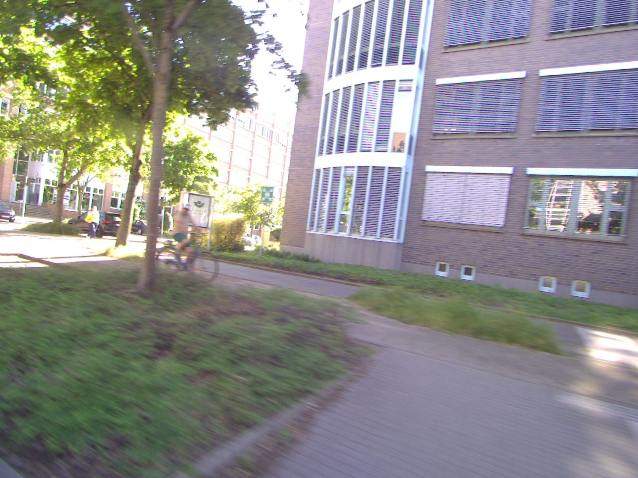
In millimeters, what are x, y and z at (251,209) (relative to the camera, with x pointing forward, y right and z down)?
(34892, -6072, -2528)

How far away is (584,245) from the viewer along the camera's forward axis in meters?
14.3

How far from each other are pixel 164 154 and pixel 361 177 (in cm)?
1275

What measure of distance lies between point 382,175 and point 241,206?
1939cm

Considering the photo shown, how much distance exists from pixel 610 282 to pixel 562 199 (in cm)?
316

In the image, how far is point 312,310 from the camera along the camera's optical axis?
4.95 meters

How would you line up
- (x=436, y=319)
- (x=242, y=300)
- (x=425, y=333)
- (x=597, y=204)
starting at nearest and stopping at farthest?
1. (x=242, y=300)
2. (x=425, y=333)
3. (x=436, y=319)
4. (x=597, y=204)

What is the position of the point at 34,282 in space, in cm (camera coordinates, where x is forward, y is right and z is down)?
(486, -364, 53)

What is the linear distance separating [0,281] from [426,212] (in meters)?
14.9

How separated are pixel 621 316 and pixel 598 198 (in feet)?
17.3

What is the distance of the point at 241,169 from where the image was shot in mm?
70447

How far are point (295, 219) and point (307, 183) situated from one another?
184 cm

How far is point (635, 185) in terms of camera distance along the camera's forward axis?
1379 cm

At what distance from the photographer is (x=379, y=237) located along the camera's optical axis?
16.8 metres

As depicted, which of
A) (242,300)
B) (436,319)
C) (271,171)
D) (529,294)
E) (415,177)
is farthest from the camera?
(271,171)

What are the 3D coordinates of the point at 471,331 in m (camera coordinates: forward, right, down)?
(6.88, 2.63, 1.54)

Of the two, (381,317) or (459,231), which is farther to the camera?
(459,231)

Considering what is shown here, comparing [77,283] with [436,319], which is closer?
[77,283]

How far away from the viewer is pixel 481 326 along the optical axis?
6.86m

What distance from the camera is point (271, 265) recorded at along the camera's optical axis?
1362 cm

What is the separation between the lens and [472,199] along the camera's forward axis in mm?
15988

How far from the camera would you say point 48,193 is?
44125mm

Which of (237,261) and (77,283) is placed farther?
(237,261)
